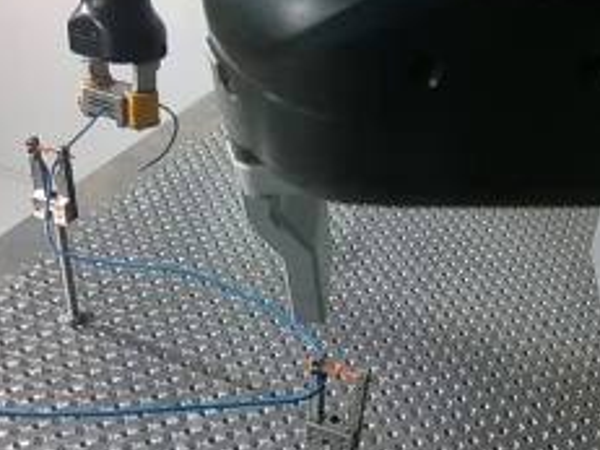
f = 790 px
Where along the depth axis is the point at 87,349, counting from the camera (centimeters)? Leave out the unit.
67

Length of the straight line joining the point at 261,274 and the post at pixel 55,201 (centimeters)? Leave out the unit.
21

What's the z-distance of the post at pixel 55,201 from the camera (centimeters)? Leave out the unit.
63

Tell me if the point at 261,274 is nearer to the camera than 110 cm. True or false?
true

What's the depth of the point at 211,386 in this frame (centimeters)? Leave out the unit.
64

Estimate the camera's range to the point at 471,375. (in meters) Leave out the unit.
0.66

